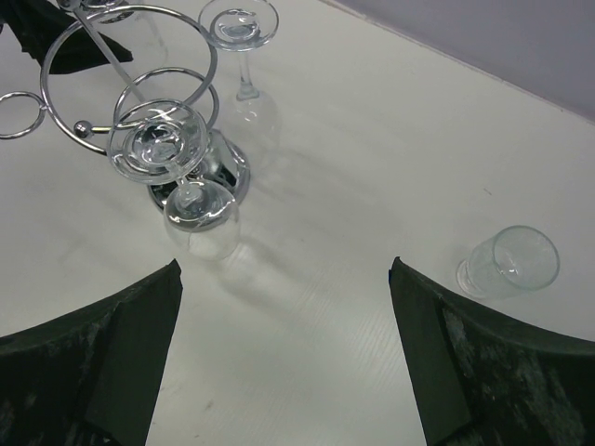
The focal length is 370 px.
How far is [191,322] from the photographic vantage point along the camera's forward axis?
0.466 m

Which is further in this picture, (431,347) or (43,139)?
(43,139)

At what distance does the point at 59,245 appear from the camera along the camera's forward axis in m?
0.505

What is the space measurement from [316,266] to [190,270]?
0.169 meters

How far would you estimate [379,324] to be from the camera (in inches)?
17.99

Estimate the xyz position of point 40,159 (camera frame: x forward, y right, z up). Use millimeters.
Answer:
(550, -396, 100)

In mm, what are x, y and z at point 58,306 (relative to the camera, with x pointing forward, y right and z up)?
(478, -321, -108)

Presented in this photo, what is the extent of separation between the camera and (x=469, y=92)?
1.841 ft

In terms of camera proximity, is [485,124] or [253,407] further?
[485,124]

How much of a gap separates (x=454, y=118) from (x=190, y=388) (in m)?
0.524

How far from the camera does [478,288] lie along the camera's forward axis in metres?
0.426

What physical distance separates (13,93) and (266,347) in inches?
22.50

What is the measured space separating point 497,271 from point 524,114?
30.6 centimetres

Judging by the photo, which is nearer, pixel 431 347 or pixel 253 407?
pixel 431 347

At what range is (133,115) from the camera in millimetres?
258

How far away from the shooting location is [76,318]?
9.2 cm

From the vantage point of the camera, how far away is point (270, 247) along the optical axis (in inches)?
19.46
